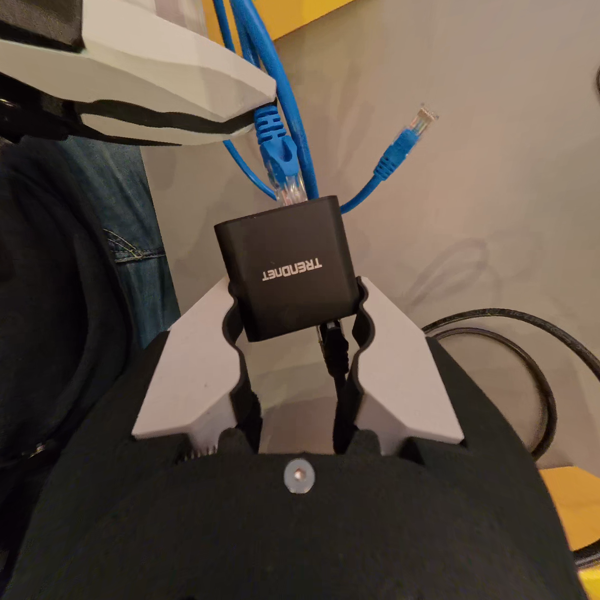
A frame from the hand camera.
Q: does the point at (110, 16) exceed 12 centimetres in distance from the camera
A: no
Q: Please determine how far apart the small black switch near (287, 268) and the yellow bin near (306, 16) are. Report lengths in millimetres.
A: 329 millimetres
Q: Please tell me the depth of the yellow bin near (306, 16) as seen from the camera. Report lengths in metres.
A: 0.270 metres
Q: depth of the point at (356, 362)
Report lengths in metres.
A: 0.079 metres
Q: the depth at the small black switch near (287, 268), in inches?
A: 4.1 inches
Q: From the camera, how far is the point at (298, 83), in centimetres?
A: 28.3 centimetres
